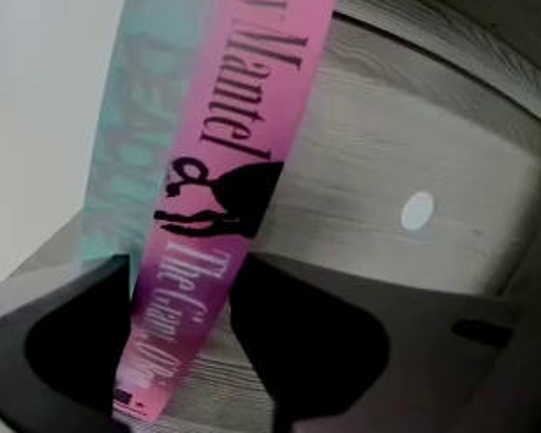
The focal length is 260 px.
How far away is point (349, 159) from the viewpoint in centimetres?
28.4

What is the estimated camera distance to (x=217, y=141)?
0.073 m

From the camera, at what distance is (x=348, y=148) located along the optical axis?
27.8 centimetres

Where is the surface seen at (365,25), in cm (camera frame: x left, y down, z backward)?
(-10.3, -17.0, -21.8)

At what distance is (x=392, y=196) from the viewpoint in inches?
12.42

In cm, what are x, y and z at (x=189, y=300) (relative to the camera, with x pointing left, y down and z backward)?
(2.8, 3.2, -9.8)

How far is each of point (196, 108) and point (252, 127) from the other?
0.017 m

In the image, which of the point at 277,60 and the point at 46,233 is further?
the point at 46,233

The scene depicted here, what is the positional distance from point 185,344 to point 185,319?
15mm

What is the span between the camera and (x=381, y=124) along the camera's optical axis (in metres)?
0.272

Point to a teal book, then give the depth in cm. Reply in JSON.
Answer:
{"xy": [148, 90], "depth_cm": 7.5}

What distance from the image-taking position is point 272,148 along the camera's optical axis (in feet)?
0.247

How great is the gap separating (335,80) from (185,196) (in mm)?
222

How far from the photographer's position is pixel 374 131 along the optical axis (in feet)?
0.898

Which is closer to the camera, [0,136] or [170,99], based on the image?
[170,99]

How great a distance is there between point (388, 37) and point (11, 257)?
573 mm

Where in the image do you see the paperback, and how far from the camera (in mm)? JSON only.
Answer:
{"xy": [235, 161], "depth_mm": 76}

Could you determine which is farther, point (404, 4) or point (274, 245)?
point (274, 245)

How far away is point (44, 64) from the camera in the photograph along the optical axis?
7.19 inches
